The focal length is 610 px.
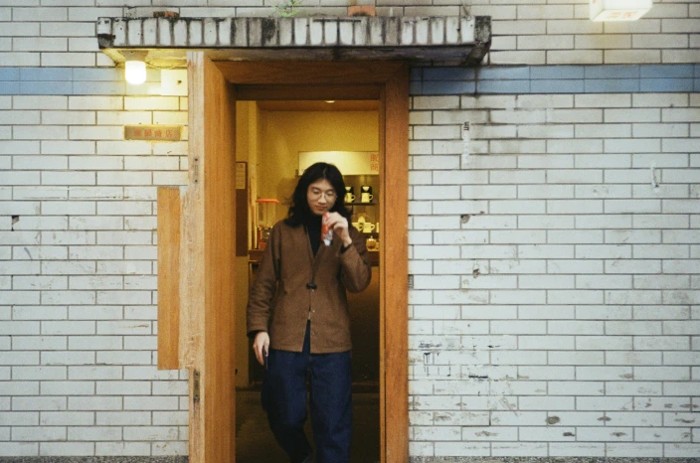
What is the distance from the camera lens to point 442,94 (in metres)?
4.55

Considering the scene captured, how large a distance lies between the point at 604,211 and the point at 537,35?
4.58 ft

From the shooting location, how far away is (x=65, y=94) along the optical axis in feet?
14.8

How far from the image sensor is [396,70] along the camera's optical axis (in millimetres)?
4466

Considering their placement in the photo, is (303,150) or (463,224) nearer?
(463,224)

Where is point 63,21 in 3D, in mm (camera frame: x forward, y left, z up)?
(4506, 2140, 1568)

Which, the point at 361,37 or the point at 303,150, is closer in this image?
the point at 361,37

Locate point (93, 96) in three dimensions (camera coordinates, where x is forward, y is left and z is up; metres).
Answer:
(4.51, 1.91, 1.01)

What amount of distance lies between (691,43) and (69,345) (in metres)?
5.14

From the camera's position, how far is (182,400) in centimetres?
444

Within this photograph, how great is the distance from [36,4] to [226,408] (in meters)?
3.30

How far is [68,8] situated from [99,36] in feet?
2.81

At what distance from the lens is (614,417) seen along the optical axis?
4487 millimetres

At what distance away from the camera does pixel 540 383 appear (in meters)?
4.48

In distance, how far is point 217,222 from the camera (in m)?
3.96

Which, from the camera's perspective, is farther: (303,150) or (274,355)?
(303,150)

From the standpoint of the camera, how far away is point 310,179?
14.3 ft

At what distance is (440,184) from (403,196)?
30 cm

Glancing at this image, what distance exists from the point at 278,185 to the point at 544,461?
19.3ft

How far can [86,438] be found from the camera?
4442mm

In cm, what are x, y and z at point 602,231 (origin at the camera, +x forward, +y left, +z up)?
(454, -187, 0)
